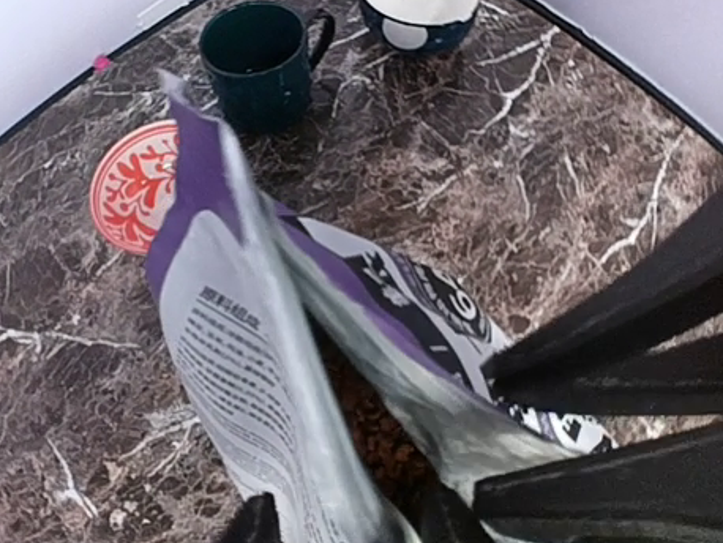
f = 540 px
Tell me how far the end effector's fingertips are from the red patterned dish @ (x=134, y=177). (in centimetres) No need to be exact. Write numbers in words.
Thirty-eight centimetres.
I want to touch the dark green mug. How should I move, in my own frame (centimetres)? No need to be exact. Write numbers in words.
Left by six centimetres, up by one centimetre and forward by thirty-six centimetres.
